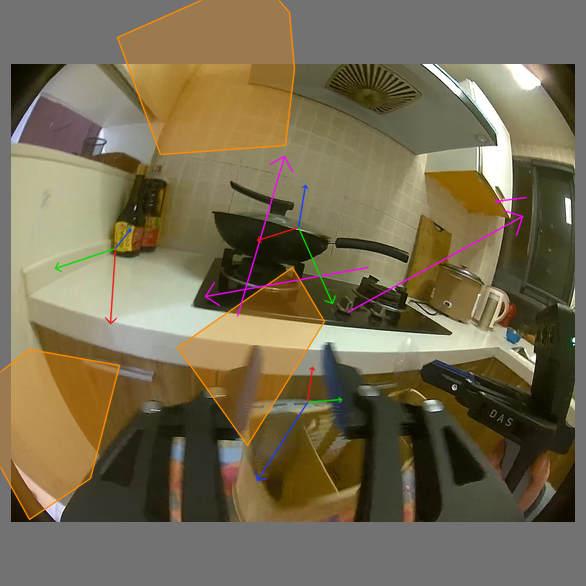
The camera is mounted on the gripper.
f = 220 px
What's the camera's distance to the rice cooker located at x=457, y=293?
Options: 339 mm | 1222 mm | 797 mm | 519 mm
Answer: 797 mm
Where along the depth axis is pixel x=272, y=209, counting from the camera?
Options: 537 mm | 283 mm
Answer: 537 mm
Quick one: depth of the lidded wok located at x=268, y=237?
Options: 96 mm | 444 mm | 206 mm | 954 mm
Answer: 444 mm
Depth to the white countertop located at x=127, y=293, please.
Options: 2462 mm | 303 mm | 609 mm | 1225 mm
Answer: 303 mm
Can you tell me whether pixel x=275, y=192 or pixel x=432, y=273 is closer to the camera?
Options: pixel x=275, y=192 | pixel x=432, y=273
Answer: pixel x=275, y=192
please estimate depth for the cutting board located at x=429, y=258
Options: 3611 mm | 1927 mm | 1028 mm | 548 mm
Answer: 1028 mm
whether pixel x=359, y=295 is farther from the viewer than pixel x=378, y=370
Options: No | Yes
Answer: Yes
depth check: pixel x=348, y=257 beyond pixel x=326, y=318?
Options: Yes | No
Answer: Yes
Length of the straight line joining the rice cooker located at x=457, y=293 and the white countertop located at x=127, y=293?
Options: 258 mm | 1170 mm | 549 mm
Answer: 1170 mm
